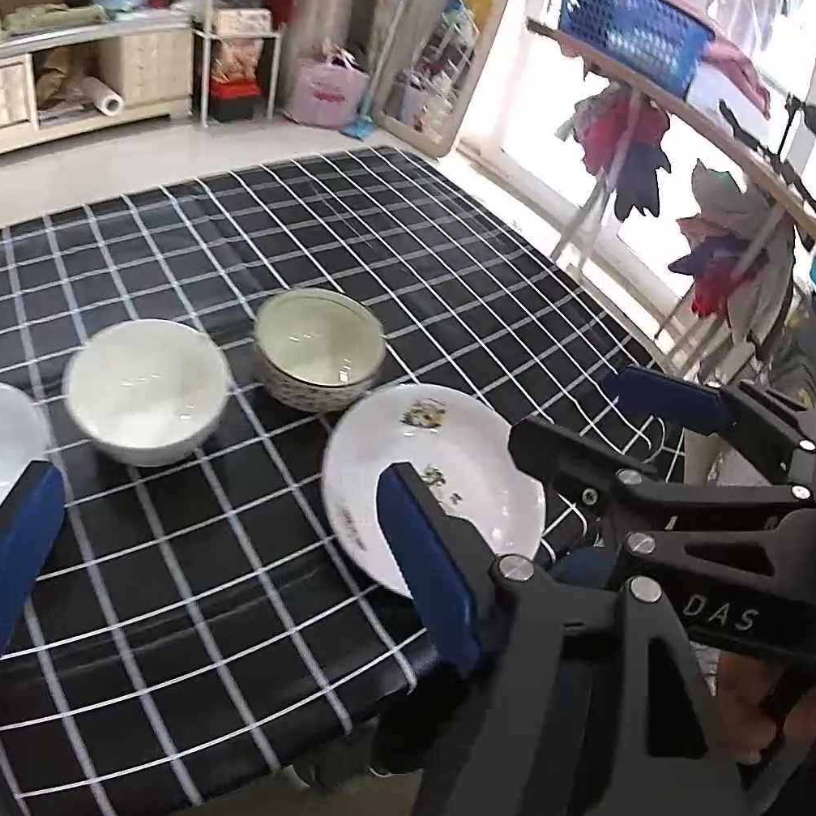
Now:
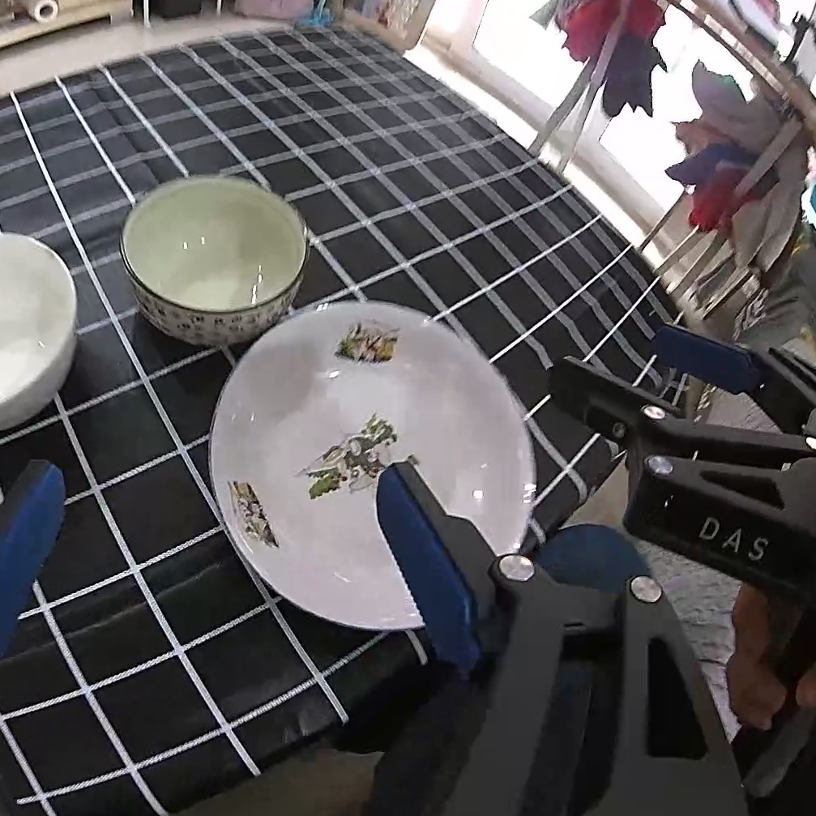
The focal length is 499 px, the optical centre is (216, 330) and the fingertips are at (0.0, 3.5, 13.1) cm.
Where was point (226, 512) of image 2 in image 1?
[336, 528]
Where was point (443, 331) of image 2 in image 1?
[481, 406]
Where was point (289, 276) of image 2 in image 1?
[373, 364]
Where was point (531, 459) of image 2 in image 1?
[544, 501]
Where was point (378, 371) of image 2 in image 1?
[434, 434]
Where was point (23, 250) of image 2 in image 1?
[176, 333]
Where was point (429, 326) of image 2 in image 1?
[470, 402]
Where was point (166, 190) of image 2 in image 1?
[280, 297]
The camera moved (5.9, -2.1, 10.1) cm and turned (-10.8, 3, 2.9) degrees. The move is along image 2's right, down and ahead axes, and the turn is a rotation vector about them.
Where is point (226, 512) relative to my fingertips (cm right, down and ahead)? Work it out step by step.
In image 1: (336, 528)
Lens distortion: significant, but it mostly cancels in the depth
Corrected for the turn = (336, 528) rotated by (10.8, -3, -2.9) degrees = (310, 419)
Parallax in y = 419 - 512 = -93 px
Pixels from centre = 419 - 330 = 89 px
Depth = (focal length · move down - pixels from centre · move ahead) / parallax = (499 · (-2.1) - 89 · 10.1) / (-93) = (-1047.9 - 898.9) / (-93) = -1946.8 / (-93) = 20.9 cm
Right of the camera ≈ 0.4 cm
Down from the camera ≈ 8.0 cm
Offset = (right, down, depth) - fingertips = (0.4, 8.0, 20.9) - (0.0, 3.5, 13.1) = (0.4, 4.5, 7.8) cm
Would closing now pinch that exact spot? no
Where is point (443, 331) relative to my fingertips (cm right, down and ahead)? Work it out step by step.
In image 1: (481, 406)
Lens distortion: too large to triangulate
Depth by eye ≈ 26.9 cm
Right of the camera ≈ 13.2 cm
Down from the camera ≈ 0.0 cm
Offset = (right, down, depth) - fingertips = (13.2, 0.0, 26.9) - (0.0, 3.5, 13.1) = (13.2, -3.5, 13.8) cm
Would closing now pinch that exact spot? no
